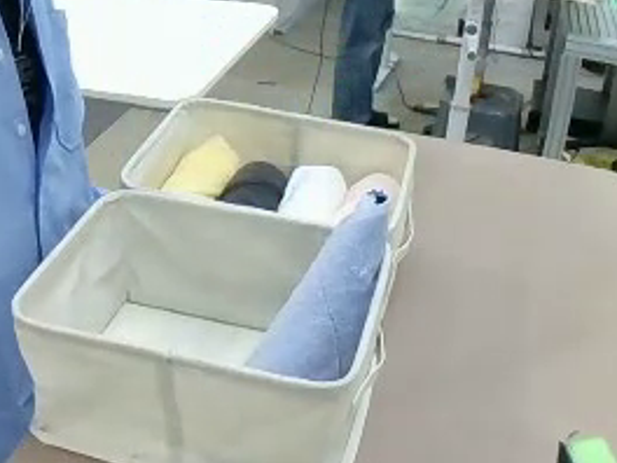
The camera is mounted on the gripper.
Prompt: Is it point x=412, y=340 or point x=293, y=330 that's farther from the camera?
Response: point x=412, y=340

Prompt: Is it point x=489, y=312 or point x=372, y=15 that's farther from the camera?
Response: point x=372, y=15

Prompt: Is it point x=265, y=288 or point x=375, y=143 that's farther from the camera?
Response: point x=375, y=143

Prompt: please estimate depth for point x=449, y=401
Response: 31.4 inches

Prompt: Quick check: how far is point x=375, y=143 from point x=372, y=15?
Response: 80.9 inches

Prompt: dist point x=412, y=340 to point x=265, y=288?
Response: 6.6 inches

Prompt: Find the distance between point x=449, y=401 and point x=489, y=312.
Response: 6.1 inches

